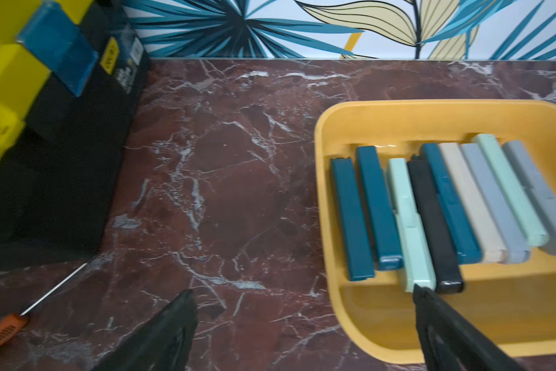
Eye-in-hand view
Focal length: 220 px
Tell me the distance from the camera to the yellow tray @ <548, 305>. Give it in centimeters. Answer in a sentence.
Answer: That's 25.0 centimeters.
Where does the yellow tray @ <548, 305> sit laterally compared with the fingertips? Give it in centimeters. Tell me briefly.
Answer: Around 27.4 centimeters right.
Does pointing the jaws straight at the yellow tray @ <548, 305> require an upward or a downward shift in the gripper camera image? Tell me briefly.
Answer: Down, in its own frame.
